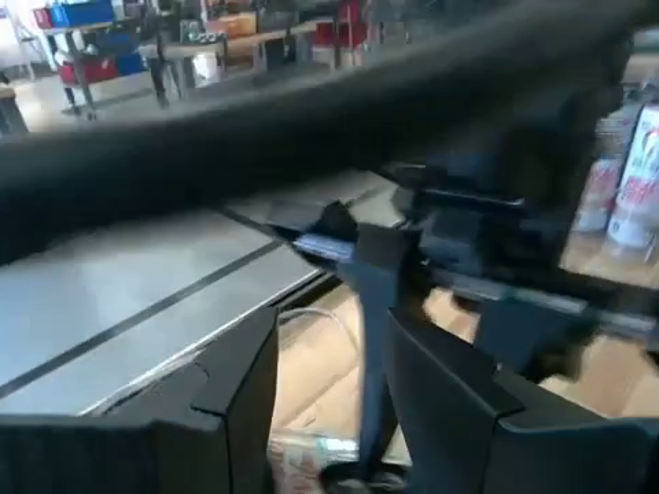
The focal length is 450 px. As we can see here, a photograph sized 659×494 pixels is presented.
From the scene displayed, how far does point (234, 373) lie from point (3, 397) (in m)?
1.975

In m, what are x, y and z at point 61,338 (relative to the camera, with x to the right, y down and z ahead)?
(-1.139, 0.387, 1.793)

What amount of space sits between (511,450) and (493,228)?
0.105 metres

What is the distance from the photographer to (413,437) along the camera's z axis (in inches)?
3.46

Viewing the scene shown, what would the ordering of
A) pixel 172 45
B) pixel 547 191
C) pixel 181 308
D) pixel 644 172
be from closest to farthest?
pixel 547 191, pixel 644 172, pixel 181 308, pixel 172 45

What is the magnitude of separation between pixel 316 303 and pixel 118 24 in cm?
370.4

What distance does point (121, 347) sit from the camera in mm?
1758

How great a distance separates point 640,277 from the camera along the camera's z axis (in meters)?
0.482

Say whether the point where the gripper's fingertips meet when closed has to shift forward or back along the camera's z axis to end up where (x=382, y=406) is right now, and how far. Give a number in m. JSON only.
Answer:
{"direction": "forward", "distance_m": 0.050}

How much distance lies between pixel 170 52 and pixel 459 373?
388.3cm

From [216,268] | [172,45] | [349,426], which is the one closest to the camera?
[349,426]

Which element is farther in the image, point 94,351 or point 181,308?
point 181,308

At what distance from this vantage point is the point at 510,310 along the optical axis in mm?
143

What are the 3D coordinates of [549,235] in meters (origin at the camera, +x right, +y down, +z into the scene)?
(0.070, -0.004, 0.147)

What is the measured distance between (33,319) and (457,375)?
91.09 inches

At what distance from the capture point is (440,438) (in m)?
0.077

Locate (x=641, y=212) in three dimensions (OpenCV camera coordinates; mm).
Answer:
(338, -38, 506)

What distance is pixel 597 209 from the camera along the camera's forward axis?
543mm

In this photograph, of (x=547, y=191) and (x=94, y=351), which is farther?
(x=94, y=351)

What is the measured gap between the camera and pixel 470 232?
0.151 m

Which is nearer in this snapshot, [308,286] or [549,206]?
[549,206]

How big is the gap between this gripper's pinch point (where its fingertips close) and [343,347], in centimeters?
32.1

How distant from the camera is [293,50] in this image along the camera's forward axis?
12.648 ft

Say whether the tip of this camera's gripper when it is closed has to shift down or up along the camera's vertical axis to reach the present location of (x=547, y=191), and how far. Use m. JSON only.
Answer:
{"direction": "up", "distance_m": 0.037}

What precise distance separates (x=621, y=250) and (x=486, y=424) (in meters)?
0.560

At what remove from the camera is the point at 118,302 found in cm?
201.1

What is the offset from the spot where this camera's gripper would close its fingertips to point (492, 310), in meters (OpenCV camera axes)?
(0.050, 0.000, 0.036)
